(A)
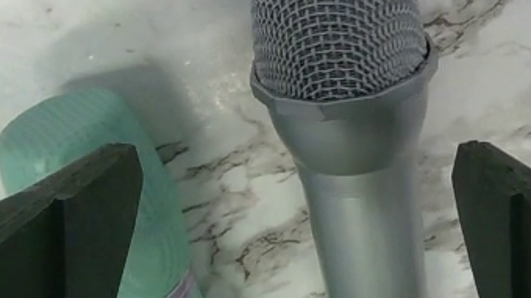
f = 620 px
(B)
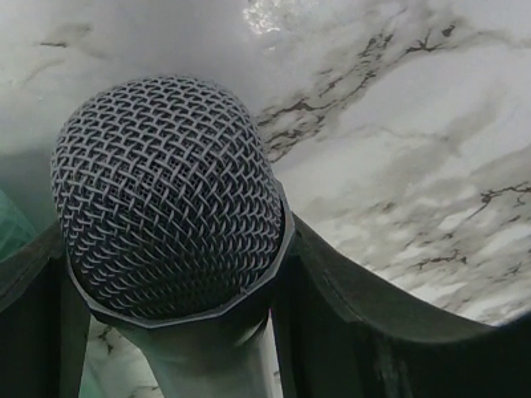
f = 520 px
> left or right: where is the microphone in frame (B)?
left
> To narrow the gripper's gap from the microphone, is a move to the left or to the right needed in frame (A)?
right
